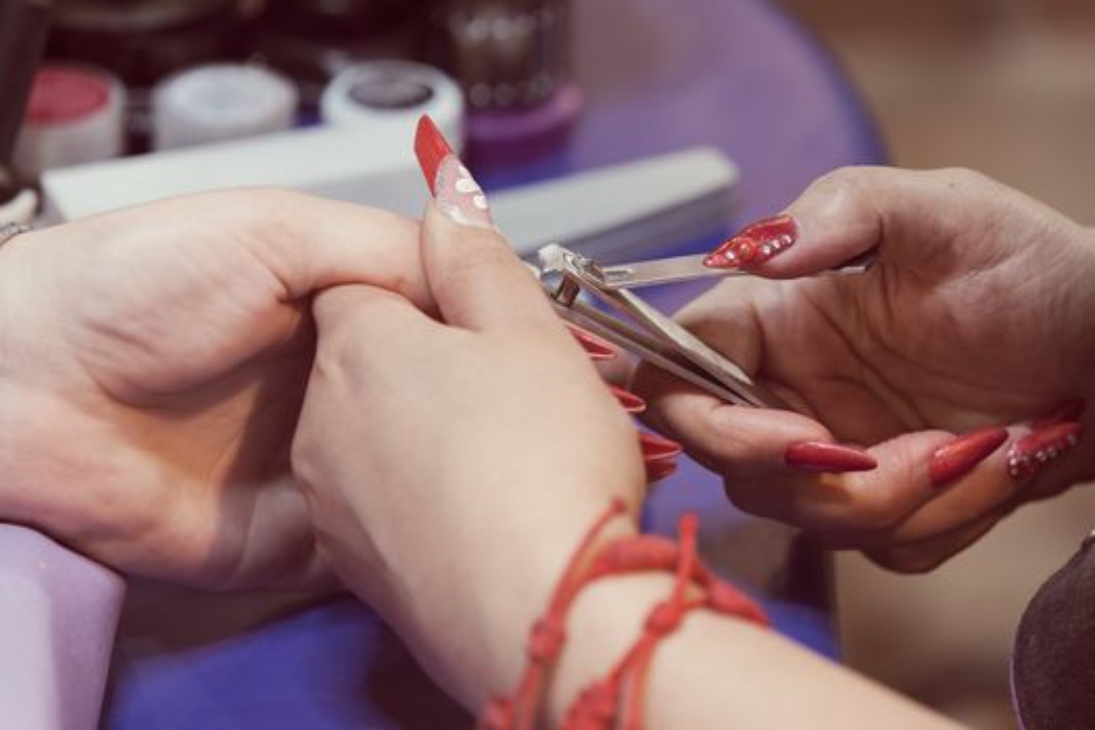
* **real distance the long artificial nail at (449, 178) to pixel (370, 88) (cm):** 18.3
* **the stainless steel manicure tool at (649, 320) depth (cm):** 51.2
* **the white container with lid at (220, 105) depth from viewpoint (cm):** 65.8
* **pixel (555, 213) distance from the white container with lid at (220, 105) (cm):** 10.4
